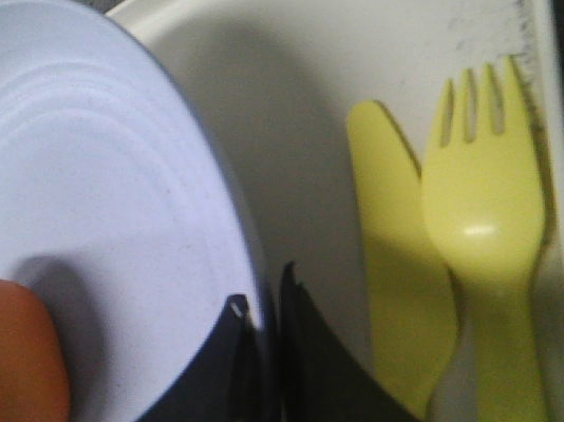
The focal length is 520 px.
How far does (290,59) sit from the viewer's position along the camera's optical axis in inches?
6.80

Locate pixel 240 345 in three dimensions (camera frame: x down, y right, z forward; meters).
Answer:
(0.023, -0.007, 0.090)

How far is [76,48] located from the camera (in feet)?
0.491

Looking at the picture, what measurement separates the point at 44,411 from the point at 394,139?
0.404 ft

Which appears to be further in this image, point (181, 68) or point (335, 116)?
point (181, 68)

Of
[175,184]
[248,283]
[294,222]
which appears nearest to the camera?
[248,283]

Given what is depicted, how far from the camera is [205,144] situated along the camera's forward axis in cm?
10.5

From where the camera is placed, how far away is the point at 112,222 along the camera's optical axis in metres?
0.154

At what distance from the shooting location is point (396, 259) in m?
0.131

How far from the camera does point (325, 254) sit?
5.86 inches

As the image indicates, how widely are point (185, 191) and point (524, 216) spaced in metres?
0.080

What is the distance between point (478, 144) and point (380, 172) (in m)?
0.027

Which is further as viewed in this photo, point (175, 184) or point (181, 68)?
point (181, 68)

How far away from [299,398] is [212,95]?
0.136m

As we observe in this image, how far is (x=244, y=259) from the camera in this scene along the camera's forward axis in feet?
0.321

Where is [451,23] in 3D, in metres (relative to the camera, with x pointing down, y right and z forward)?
(-0.049, 0.044, 0.137)

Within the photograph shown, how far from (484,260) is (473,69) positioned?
48 mm

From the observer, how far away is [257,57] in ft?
0.603

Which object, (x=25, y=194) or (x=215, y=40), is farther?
(x=215, y=40)

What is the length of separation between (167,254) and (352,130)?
0.063m

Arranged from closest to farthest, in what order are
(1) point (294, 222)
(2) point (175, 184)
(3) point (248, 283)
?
(3) point (248, 283)
(2) point (175, 184)
(1) point (294, 222)

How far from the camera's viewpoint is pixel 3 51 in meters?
0.166

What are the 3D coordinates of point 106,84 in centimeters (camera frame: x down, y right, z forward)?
(-3.7, -5.2, 15.0)
